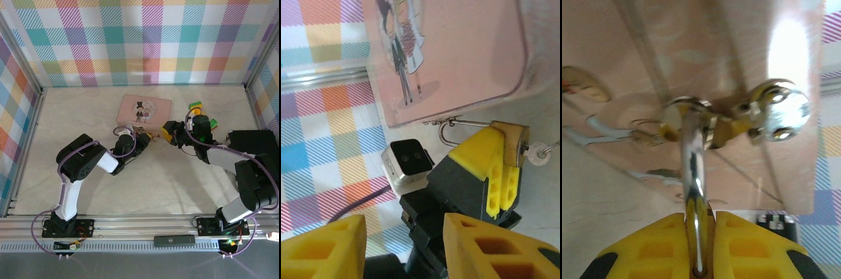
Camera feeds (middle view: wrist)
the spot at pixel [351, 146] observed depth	30 in.
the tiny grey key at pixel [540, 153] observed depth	7 in.
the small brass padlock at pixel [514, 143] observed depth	6 in.
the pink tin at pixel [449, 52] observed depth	6 in.
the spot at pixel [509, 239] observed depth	3 in.
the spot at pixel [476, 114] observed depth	11 in.
